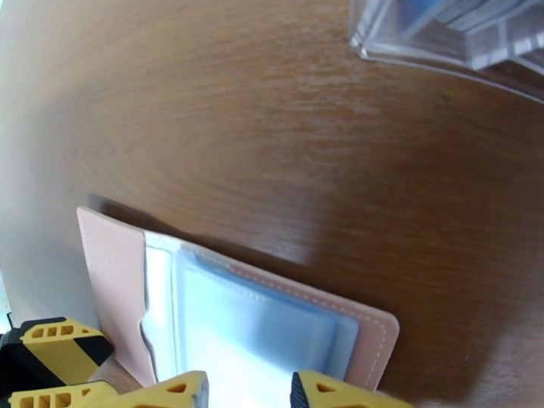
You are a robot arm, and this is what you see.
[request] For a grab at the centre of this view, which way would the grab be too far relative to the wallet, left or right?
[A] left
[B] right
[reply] B
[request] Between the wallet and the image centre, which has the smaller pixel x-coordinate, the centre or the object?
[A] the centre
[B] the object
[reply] B
